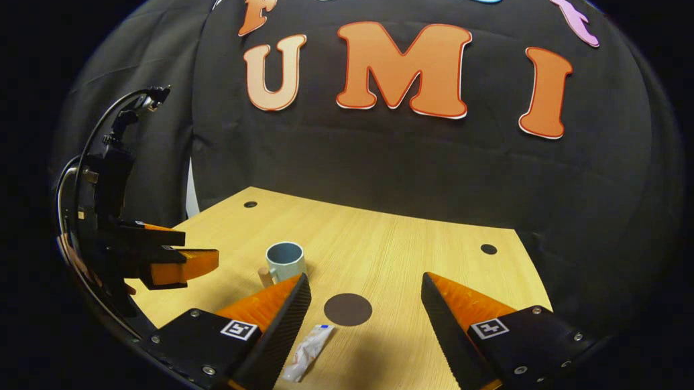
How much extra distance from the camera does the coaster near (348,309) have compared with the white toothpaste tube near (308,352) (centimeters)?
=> 8.7 cm
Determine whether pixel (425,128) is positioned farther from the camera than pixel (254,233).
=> no
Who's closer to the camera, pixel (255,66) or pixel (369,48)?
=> pixel (369,48)
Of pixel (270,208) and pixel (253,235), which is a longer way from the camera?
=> pixel (270,208)
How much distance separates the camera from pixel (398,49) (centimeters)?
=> 38.6 cm
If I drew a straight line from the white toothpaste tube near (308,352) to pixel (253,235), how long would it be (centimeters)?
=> 37.3 cm
